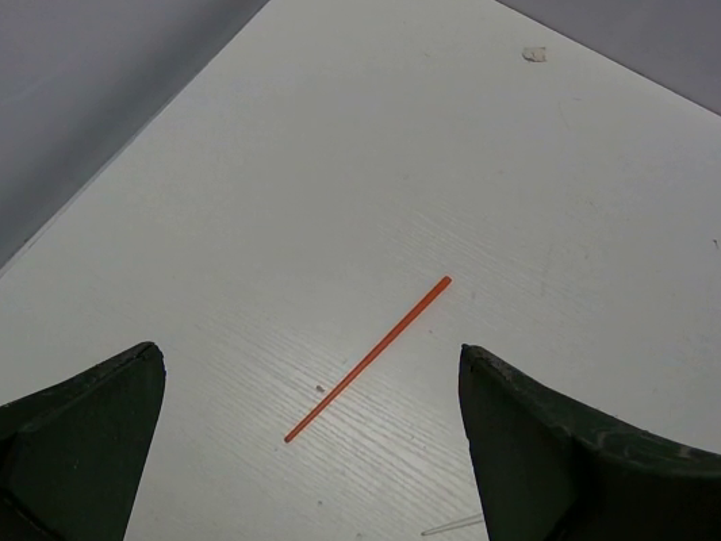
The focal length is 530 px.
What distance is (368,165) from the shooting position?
0.491m

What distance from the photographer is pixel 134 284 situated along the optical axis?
15.84 inches

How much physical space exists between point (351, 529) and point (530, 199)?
33.0 centimetres

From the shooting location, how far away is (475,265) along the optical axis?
46.4 cm

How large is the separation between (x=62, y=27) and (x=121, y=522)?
40.1 centimetres

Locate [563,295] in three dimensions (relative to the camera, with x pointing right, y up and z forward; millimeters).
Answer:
(174, -22, 467)

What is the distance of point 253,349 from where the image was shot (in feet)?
1.303

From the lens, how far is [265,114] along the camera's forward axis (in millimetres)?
496

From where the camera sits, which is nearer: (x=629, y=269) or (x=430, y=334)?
(x=430, y=334)

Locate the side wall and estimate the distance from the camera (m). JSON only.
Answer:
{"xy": [41, 102], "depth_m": 0.402}

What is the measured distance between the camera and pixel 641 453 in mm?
74

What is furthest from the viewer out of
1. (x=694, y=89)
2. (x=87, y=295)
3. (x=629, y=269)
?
(x=694, y=89)

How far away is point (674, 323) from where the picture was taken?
18.72 inches

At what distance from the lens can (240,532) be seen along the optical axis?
0.341 m

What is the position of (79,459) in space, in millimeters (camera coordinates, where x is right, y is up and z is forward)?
(-53, -36, 95)

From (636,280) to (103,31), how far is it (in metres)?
0.505

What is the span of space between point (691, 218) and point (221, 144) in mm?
453

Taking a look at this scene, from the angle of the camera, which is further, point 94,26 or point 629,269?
point 629,269
